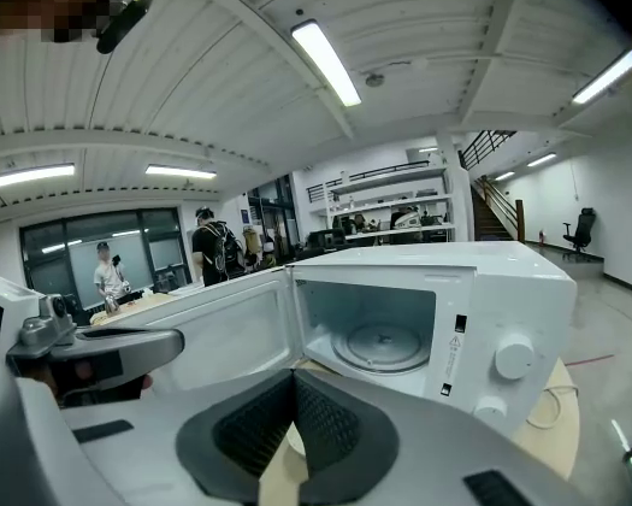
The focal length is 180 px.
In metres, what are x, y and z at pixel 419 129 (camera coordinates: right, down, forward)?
(1.782, -2.136, 2.706)

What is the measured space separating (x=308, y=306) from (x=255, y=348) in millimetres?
159

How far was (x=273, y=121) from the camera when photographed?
94.24 inches

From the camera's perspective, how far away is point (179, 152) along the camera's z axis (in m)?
2.095

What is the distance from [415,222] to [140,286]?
5.400 metres

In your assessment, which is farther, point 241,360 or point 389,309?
point 389,309

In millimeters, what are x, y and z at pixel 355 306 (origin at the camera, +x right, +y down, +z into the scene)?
(129, 168, 561)

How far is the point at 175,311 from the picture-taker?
0.728 ft

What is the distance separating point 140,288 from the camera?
278.5 cm

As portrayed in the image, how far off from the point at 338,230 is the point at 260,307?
1.181m

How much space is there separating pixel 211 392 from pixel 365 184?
3.285 metres

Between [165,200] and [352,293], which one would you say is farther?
[165,200]

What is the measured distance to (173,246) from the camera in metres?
3.564

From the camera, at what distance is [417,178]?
9.249ft

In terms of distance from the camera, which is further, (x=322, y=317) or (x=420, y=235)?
(x=420, y=235)

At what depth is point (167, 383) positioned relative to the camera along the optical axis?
19.0 centimetres

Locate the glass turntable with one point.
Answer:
(384, 346)

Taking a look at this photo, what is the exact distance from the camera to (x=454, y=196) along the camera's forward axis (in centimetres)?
259.2
